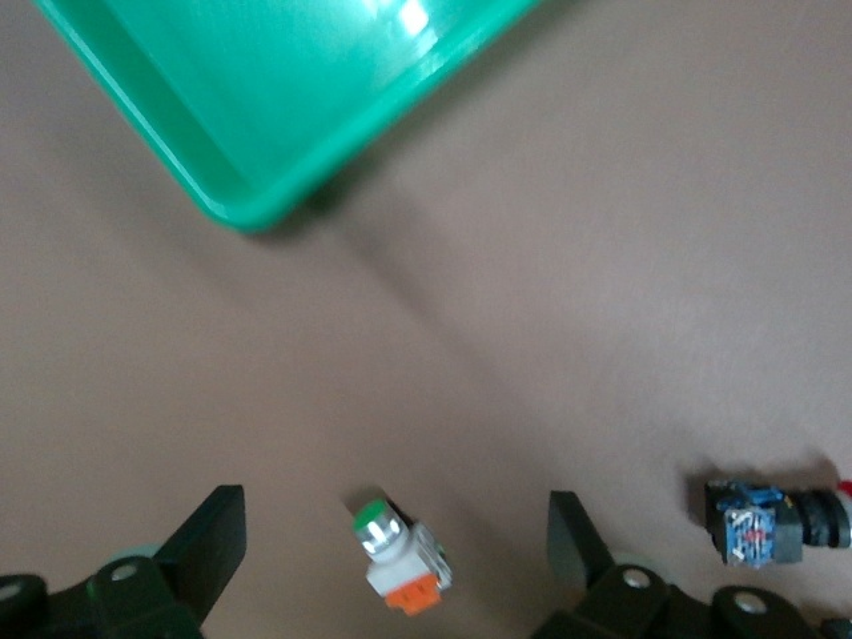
gripper pushed 26 cm where it points... still short of the pale grey orange-block button at [400, 566]?
[A] Yes [B] No
Answer: [B] No
Gripper vs the pale grey orange-block button at [400, 566] in the camera picture: move up or move down to point straight at it?
[A] down [B] up
Answer: [A] down
